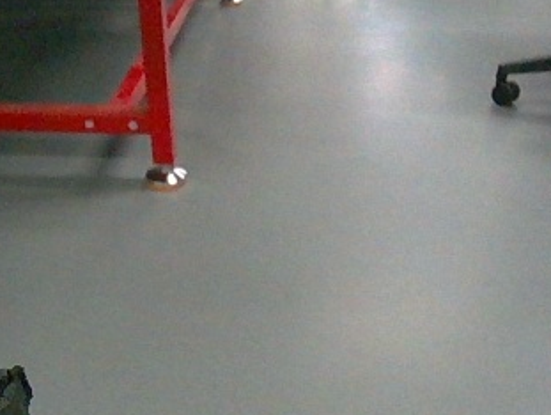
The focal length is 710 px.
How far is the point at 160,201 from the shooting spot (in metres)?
1.306

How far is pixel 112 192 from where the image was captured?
52.38 inches

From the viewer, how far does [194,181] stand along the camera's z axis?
1374mm

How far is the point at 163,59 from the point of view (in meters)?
1.231

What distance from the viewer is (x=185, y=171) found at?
1383mm

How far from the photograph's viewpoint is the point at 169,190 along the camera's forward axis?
1.343 m

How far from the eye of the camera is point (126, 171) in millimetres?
1414

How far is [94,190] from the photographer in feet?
4.383
